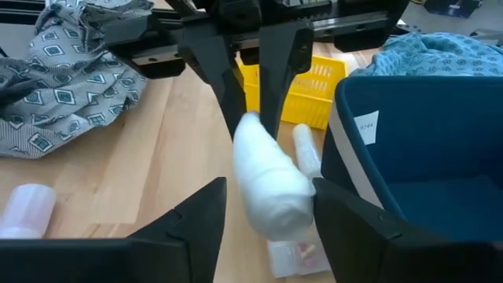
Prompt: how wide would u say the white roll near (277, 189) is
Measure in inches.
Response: 1.0 in.

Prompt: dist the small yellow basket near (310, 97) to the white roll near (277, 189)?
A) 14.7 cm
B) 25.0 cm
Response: B)

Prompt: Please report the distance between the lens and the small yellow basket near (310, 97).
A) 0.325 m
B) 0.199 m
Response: A)

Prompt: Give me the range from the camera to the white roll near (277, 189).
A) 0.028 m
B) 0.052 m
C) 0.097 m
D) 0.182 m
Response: C)

